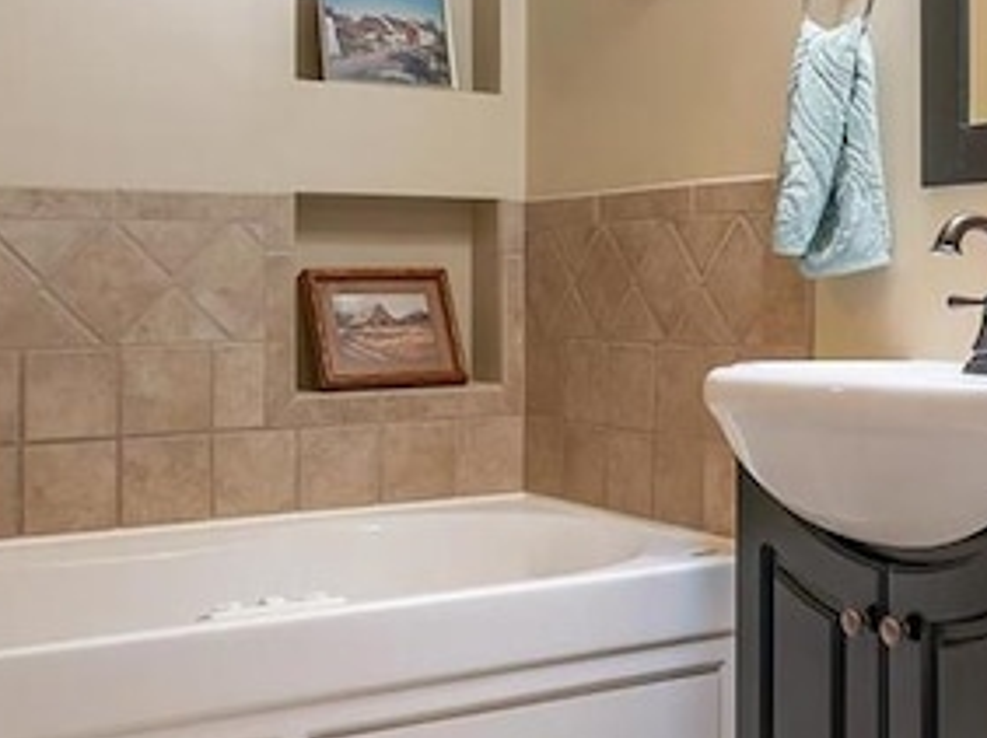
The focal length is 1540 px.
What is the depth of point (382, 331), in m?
3.148
